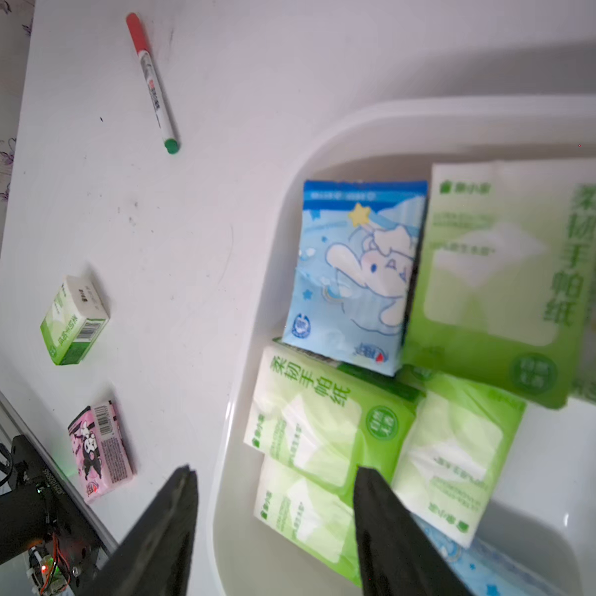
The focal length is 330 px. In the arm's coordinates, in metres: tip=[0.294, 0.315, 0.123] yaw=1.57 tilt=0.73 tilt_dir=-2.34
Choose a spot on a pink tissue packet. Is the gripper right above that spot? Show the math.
Pink tissue packet: pixel (102, 458)
Spot straight below the gripper: (337, 428)
Offset right in the image ≈ -0.233 m
Offset up in the image ≈ -0.081 m
Image right, in the arm's axes = (cos(yaw), sin(yaw)) = (cos(1.57), sin(1.57)) = (0.001, 1.000)
Image up, in the arm's axes = (-sin(yaw), cos(yaw)) = (-1.000, 0.001)
Move = offset right * image right + offset up * image up = -0.233 * (0.001, 1.000) + (-0.081) * (-1.000, 0.001) = (0.081, -0.233) m
Target = tip + move = (0.294, 0.315) + (0.081, -0.233) = (0.375, 0.082) m
Length of the move = sqrt(0.081^2 + (-0.233)^2) = 0.247 m
Lined up (within 0.02 m)? 0.247 >= 0.02, so no
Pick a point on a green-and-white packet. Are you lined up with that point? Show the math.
Green-and-white packet: pixel (456, 448)
Spot straight below the gripper: (337, 428)
Offset right in the image ≈ 0.042 m
Offset up in the image ≈ -0.008 m
Image right, in the arm's axes = (cos(yaw), sin(yaw)) = (cos(1.57), sin(1.57)) = (0.001, 1.000)
Image up, in the arm's axes = (-sin(yaw), cos(yaw)) = (-1.000, 0.001)
Move = offset right * image right + offset up * image up = 0.042 * (0.001, 1.000) + (-0.008) * (-1.000, 0.001) = (0.008, 0.042) m
Target = tip + move = (0.294, 0.315) + (0.008, 0.042) = (0.302, 0.357) m
Length of the move = sqrt(0.008^2 + 0.042^2) = 0.043 m
Lined up (within 0.02 m)? 0.043 >= 0.02, so no
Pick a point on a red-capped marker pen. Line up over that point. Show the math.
Red-capped marker pen: pixel (134, 26)
Spot straight below the gripper: (337, 428)
Offset right in the image ≈ -0.208 m
Offset up in the image ≈ 0.278 m
Image right, in the arm's axes = (cos(yaw), sin(yaw)) = (cos(1.57), sin(1.57)) = (0.001, 1.000)
Image up, in the arm's axes = (-sin(yaw), cos(yaw)) = (-1.000, 0.001)
Move = offset right * image right + offset up * image up = -0.208 * (0.001, 1.000) + 0.278 * (-1.000, 0.001) = (-0.278, -0.208) m
Target = tip + move = (0.294, 0.315) + (-0.278, -0.208) = (0.016, 0.107) m
Length of the move = sqrt((-0.278)^2 + (-0.208)^2) = 0.347 m
Lined up already (within 0.02 m)? 0.347 >= 0.02, so no
